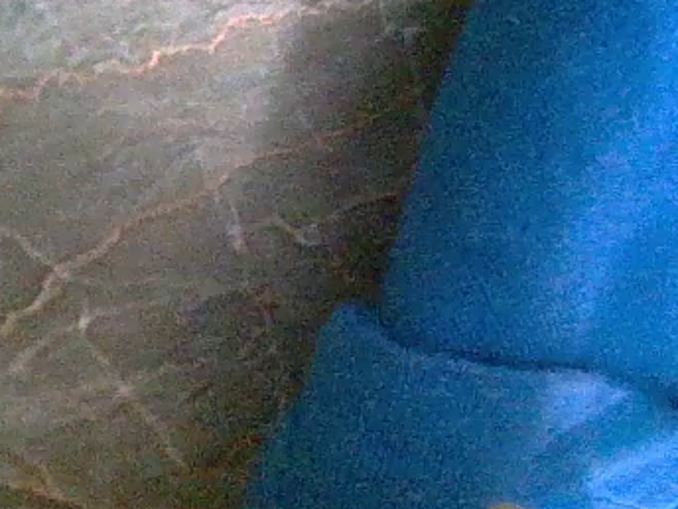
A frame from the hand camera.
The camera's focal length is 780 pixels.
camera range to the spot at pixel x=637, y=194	83 mm.
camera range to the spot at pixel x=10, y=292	69 mm.
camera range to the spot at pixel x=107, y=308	73 mm.
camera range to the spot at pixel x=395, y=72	79 mm.
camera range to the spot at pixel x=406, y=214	82 mm.
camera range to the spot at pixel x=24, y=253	68 mm.
